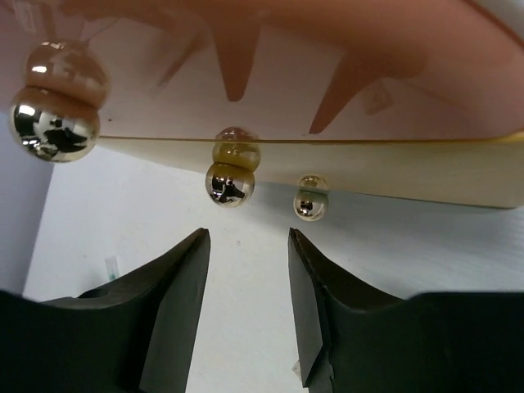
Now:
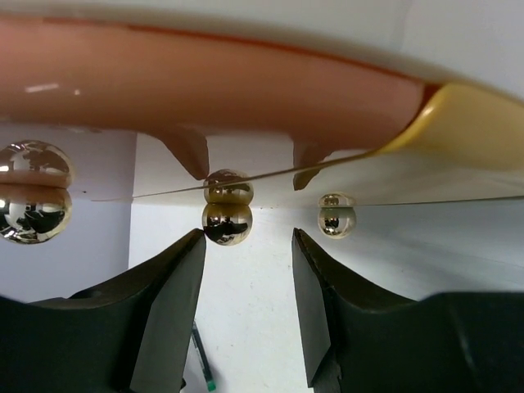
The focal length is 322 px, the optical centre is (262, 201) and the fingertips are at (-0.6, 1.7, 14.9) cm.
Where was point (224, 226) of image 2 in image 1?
[227, 188]
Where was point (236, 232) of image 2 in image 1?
[236, 195]
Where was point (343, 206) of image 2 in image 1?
[320, 192]
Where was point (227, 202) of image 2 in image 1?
[235, 165]
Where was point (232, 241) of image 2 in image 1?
[231, 203]
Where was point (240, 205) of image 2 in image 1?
[247, 170]
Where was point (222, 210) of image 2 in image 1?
[229, 172]
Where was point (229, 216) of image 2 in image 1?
[232, 179]
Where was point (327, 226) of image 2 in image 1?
[302, 207]
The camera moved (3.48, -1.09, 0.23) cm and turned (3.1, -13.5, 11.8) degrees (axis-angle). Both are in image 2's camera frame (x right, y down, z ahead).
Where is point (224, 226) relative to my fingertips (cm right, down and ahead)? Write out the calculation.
Same point in image 1: (227, 188)
Lens distortion: small
Without the rotation = (227, 188) rotated by (-3.1, 13.5, -11.8) degrees = (303, 205)
Parallax in x = 303 - 224 = 79 px
Pixels from centre = 303 - 262 = 41 px
Depth = (focal length × move right - pixels from centre × move ahead) / parallax = (322 × 3.48 - 41 × 0.23) / 79 = (1120.56 - 9.43) / 79 = 1111.13 / 79 = 14.1 cm
Right of the camera = (x - centre x) × depth / focal length = (224 - 262) × 14.1 / 322 = -1.7 cm
Down from the camera = (y - centre y) × depth / focal length = (226 - 201) × 14.1 / 322 = 1.1 cm
From the fingertips = (right, down, depth) - fingertips = (-1.7, 1.1, 14.1) - (-0.6, 1.7, 14.9) = (-1.1, -0.6, -0.8) cm
Would closing now pinch that exact spot? yes
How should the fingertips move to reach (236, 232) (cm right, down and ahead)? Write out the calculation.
Same point in image 1: (236, 195)
Lens distortion: small
Without the rotation = (236, 195) rotated by (-3.1, 13.5, -11.8) degrees = (313, 210)
Parallax in x = 313 - 236 = 77 px
Pixels from centre = 313 - 262 = 51 px
Depth = (focal length × move right - pixels from centre × move ahead) / parallax = (322 × 3.48 - 51 × 0.23) / 77 = (1120.56 - 11.73) / 77 = 1108.83 / 77 = 14.4 cm
Right of the camera = (x - centre x) × depth / focal length = (236 - 262) × 14.4 / 322 = -1.2 cm
Down from the camera = (y - centre y) × depth / focal length = (232 - 201) × 14.4 / 322 = 1.4 cm
From the fingertips = (right, down, depth) - fingertips = (-1.2, 1.4, 14.4) - (-0.6, 1.7, 14.9) = (-0.6, -0.3, -0.5) cm
Would closing now pinch that exact spot? yes
